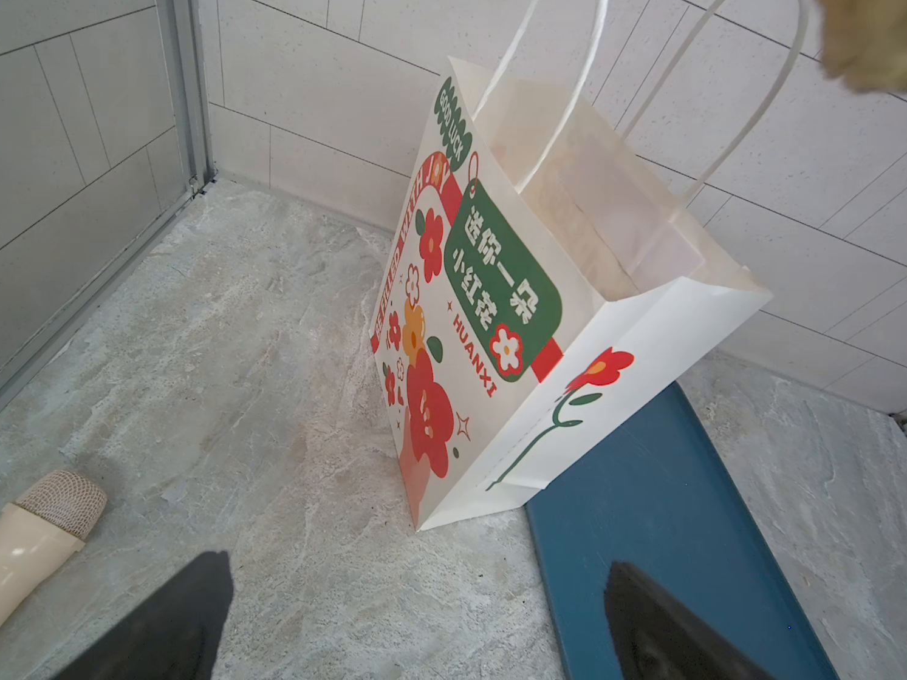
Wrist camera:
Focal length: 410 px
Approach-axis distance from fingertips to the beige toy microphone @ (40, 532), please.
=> 11.9 centimetres
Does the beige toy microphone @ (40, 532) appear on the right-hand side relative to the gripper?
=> No
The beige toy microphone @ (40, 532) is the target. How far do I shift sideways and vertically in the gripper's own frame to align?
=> Left by 23.5 centimetres, then down by 12.7 centimetres
